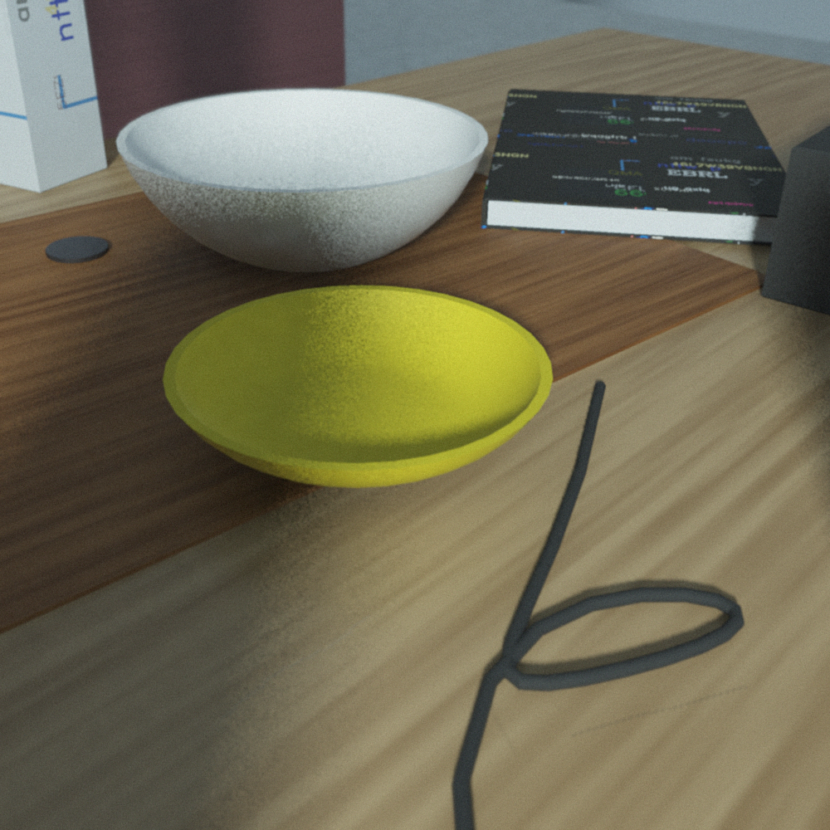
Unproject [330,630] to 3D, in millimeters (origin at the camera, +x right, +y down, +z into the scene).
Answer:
(-18, 45, 214)

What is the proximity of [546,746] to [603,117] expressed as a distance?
39.6 centimetres

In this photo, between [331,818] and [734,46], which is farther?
[734,46]

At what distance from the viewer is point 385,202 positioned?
0.331 metres

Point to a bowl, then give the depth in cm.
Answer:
[358,383], 29.3 cm

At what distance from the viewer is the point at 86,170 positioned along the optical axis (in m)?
0.466

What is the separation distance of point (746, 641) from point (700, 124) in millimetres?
357

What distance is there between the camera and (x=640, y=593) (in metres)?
0.221

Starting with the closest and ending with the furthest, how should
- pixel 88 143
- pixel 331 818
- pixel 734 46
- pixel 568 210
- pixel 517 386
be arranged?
pixel 331 818 → pixel 517 386 → pixel 568 210 → pixel 88 143 → pixel 734 46

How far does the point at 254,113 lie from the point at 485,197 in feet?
0.344

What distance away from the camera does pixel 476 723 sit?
18.8cm

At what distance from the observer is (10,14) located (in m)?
0.408

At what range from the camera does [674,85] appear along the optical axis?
0.636 metres

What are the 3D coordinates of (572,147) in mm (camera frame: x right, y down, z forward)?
(72, -123, 469)

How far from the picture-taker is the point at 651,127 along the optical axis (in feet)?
1.642

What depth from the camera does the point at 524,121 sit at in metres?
0.506

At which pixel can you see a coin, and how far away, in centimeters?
(76, 249), 38.2 centimeters

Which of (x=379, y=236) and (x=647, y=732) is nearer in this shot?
(x=647, y=732)

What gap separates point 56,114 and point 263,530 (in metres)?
0.281
